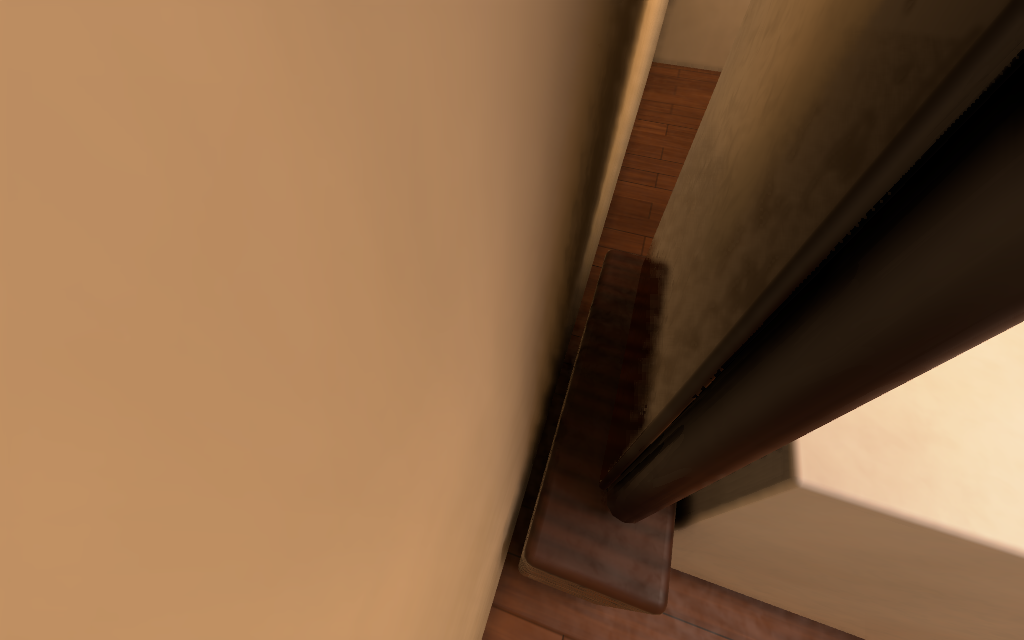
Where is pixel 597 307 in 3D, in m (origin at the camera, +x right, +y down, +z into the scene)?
(0.205, -0.030, 0.938)

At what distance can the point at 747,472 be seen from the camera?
535 millimetres

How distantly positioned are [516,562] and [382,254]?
1.259 m

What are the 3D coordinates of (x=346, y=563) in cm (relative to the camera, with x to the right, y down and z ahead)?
(-3.5, 5.1, 8.2)

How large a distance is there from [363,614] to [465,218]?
104 millimetres

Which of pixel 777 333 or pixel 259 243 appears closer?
pixel 259 243

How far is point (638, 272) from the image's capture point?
3.282 ft

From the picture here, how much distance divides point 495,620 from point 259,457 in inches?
49.49

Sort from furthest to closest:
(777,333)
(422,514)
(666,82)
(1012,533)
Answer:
(666,82), (1012,533), (777,333), (422,514)

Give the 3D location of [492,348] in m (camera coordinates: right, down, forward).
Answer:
(-0.008, 0.012, 0.165)

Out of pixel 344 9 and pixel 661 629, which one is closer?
pixel 344 9

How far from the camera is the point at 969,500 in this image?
421 millimetres

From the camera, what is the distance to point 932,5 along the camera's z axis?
14.5cm

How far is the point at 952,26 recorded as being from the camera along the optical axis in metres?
0.132

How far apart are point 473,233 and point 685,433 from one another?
1.073 feet

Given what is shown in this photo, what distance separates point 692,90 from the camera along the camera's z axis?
2662 millimetres

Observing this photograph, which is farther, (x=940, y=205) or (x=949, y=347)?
(x=949, y=347)

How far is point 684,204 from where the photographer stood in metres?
0.559

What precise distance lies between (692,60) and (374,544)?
359.2 cm

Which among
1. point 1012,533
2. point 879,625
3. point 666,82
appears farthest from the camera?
point 666,82

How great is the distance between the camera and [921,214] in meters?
0.152

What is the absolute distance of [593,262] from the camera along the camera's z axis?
1762 millimetres

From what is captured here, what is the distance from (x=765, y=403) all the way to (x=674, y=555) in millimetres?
897
